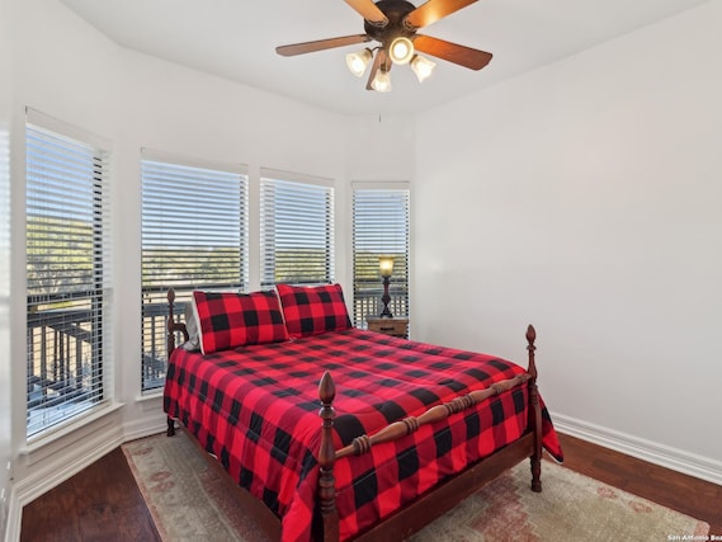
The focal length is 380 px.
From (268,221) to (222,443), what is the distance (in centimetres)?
226

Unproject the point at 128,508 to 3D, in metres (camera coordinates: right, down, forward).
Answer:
(-1.27, 1.30, 2.14)

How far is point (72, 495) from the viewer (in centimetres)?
227

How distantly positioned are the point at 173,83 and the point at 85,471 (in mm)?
2917

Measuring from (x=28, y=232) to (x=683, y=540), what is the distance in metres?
3.85

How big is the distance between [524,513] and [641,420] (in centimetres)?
128

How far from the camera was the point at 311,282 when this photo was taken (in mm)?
4073

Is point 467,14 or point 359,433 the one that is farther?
point 467,14

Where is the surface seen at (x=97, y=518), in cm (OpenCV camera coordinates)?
(-139, 131, 207)

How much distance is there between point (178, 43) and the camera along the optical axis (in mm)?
2896

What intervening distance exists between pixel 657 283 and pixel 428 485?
2142 millimetres

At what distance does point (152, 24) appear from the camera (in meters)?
2.68

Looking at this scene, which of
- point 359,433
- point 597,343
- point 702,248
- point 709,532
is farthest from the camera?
point 597,343

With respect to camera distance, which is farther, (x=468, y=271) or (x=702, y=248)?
(x=468, y=271)

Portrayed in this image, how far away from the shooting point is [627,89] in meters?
2.71

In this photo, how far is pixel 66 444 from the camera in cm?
251

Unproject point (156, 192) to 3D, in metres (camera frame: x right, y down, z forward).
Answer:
(-1.65, -0.64, 3.16)

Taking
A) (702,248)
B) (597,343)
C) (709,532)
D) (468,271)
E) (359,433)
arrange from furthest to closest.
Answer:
(468,271) → (597,343) → (702,248) → (709,532) → (359,433)

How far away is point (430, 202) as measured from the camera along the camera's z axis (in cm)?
410

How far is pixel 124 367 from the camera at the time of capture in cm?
298

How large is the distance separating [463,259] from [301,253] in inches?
65.1

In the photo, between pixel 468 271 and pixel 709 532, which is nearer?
pixel 709 532

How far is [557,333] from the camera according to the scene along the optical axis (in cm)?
311
